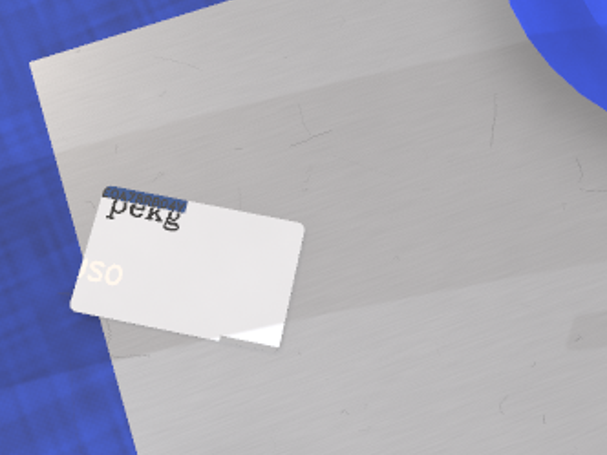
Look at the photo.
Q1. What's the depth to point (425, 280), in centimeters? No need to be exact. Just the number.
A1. 29

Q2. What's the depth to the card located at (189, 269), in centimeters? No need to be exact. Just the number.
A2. 29

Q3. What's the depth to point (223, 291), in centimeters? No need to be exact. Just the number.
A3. 29

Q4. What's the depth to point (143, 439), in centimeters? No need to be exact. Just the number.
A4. 27

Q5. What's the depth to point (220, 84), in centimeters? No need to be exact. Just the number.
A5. 31

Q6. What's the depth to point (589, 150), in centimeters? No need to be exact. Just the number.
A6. 30

